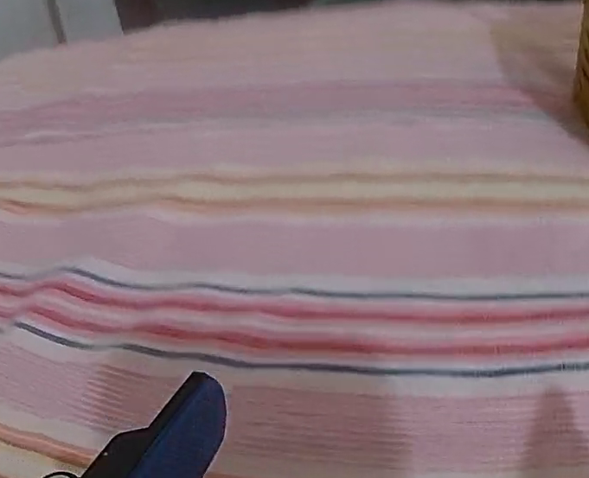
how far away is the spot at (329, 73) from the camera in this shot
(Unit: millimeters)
307mm
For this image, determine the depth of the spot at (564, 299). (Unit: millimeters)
169mm
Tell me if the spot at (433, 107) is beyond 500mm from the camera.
nope
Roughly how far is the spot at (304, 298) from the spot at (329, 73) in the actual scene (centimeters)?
16.5cm
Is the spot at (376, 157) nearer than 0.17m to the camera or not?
nope
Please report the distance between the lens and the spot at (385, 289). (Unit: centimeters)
18.8cm
